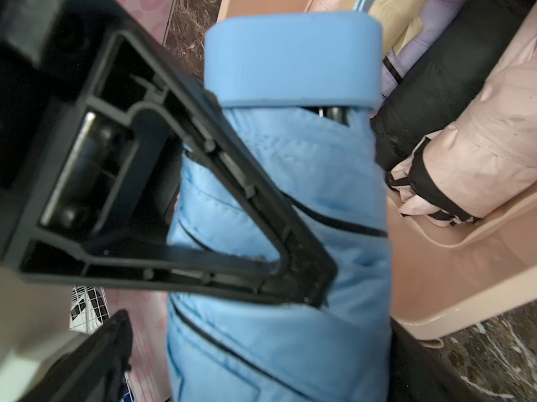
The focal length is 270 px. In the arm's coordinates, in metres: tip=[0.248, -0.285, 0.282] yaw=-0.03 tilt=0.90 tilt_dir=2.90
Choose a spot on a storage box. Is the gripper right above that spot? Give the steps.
Storage box: at (495, 291)
Going straight down, the gripper lands at: (249, 324)
Gap right in the picture: about 0.051 m
Gap up in the picture: about -0.020 m (measured parallel to the ground, though from here the point appears above the landing spot)
Picture right, in the arm's axes = (cos(yaw), sin(yaw)) = (cos(-0.03), sin(-0.03)) = (1.000, -0.030)
Picture up, in the arm's axes = (-sin(yaw), cos(yaw)) = (0.030, 1.000)
Move = gap right * picture right + gap up * picture up = 0.051 * (1.000, -0.030) + (-0.020) * (0.030, 1.000) = (0.050, -0.022) m
Goal = tip + move = (0.248, -0.285) + (0.050, -0.022) = (0.298, -0.307) m
Length of the move = sqrt(0.050^2 + (-0.022)^2) = 0.055 m
Lined up (within 0.02 m)? 0.055 >= 0.02, so no
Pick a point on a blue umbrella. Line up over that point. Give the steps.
Blue umbrella: at (330, 167)
Going straight down, the gripper lands at: (249, 324)
Gap right in the picture: about 0.020 m
Gap up in the picture: about 0.057 m
Picture right, in the arm's axes = (cos(yaw), sin(yaw)) = (cos(-0.03), sin(-0.03)) = (1.000, -0.030)
Picture up, in the arm's axes = (-sin(yaw), cos(yaw)) = (0.030, 1.000)
Move = gap right * picture right + gap up * picture up = 0.020 * (1.000, -0.030) + 0.057 * (0.030, 1.000) = (0.022, 0.056) m
Goal = tip + move = (0.248, -0.285) + (0.022, 0.056) = (0.270, -0.229) m
Length of the move = sqrt(0.022^2 + 0.056^2) = 0.060 m
Lined up to begin with (within 0.02 m)? 0.060 >= 0.02, so no
